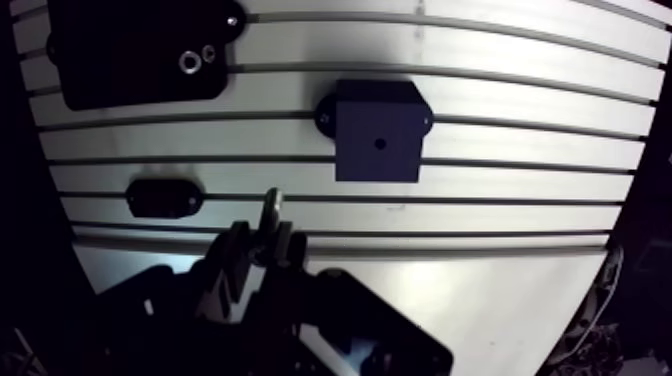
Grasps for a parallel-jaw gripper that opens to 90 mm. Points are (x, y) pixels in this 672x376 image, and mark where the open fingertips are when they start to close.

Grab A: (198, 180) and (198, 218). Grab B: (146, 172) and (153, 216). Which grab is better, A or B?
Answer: B

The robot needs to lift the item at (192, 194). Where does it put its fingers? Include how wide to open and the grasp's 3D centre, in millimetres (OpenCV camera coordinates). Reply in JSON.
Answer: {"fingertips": [[159, 168], [162, 221]], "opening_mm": 77, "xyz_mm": [-205, -3, 428]}

